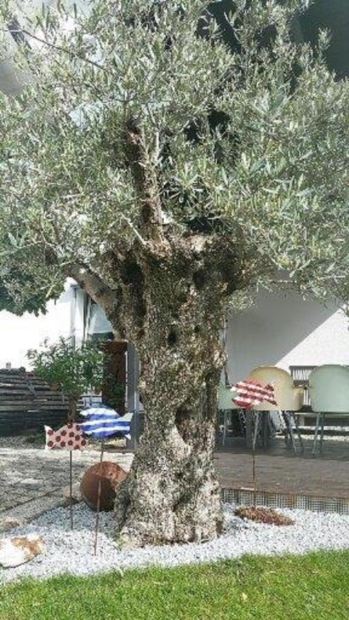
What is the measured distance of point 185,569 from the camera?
3943 millimetres

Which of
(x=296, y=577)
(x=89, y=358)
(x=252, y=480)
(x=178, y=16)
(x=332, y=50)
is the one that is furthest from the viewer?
(x=89, y=358)

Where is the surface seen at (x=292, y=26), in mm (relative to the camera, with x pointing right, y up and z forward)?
(1142, 2755, 6406)

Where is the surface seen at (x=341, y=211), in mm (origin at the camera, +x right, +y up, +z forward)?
(1112, 658, 4387)

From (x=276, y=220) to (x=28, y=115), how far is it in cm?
203

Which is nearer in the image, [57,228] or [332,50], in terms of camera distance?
[57,228]

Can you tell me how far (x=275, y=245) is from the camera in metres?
3.85

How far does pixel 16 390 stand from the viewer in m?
12.6

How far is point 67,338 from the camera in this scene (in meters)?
13.1

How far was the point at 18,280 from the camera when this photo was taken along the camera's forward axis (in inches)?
293

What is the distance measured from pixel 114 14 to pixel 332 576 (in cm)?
384

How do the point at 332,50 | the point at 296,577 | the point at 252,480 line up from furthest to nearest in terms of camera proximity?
the point at 332,50, the point at 252,480, the point at 296,577

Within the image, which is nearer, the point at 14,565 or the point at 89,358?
the point at 14,565

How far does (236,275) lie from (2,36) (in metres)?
2.44

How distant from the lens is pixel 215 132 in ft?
17.2

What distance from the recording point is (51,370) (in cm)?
1134

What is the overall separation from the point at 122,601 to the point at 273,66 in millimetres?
3946

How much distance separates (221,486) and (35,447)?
18.5 ft

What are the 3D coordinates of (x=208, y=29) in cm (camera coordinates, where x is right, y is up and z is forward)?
(25, 205, 482)

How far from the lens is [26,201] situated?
4410mm

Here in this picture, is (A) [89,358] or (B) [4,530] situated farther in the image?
(A) [89,358]

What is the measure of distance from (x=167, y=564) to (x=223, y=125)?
11.3 feet

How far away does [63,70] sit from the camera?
4387 mm
